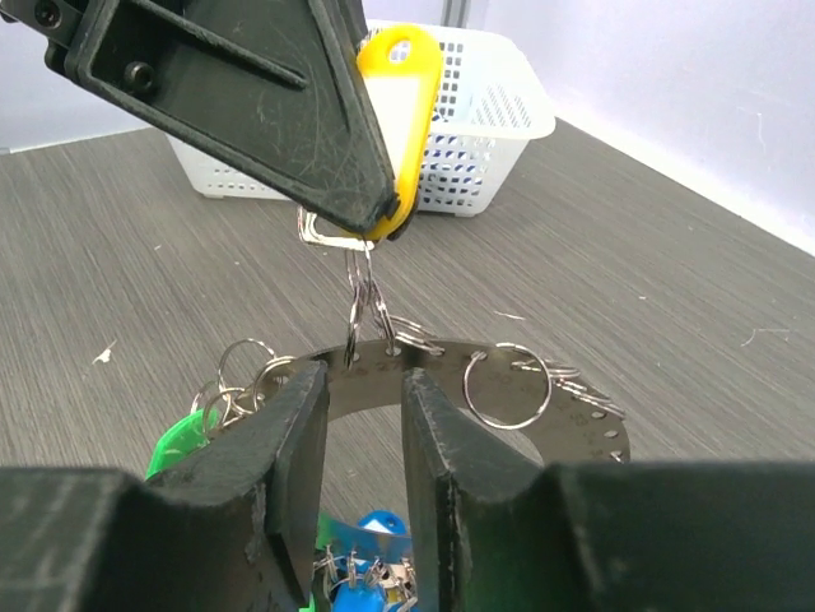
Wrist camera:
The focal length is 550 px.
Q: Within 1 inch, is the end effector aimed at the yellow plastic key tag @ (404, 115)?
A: nope
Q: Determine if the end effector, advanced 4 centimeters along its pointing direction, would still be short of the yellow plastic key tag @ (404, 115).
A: nope
